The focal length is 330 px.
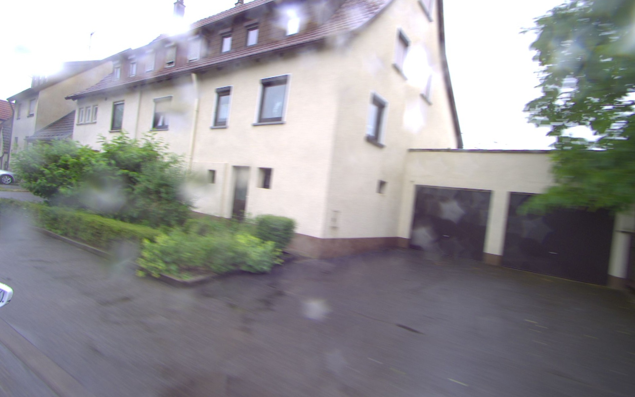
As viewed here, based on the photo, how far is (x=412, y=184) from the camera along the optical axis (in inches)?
449

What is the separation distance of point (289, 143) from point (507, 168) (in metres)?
6.51

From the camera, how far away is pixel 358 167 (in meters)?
8.75

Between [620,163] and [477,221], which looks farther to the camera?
[477,221]

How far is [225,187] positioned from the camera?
33.3 ft

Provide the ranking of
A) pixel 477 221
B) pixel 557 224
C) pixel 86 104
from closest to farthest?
pixel 557 224 → pixel 477 221 → pixel 86 104

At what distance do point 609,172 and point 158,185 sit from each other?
8.20m

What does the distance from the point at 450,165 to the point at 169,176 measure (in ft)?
27.5

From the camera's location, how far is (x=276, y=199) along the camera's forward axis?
8.79 metres

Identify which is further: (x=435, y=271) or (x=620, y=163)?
(x=435, y=271)

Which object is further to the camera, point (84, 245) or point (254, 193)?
point (254, 193)

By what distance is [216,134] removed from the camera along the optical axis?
10.6 m

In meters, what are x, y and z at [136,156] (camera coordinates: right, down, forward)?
(-4.23, -1.12, 7.56)

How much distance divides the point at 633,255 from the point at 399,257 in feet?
17.7

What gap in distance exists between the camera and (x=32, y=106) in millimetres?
25293

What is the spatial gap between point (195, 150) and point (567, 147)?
10.7 metres

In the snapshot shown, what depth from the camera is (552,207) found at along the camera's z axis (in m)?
5.35

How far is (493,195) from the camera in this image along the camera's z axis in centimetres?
990

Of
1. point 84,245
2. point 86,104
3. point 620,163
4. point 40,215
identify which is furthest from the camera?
point 86,104

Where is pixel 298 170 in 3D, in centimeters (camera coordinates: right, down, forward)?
(-52, -92, 837)

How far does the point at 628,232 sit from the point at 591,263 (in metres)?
1.11

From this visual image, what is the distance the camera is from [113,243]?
586 centimetres

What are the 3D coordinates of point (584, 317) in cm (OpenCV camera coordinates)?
(447, 178, 549)
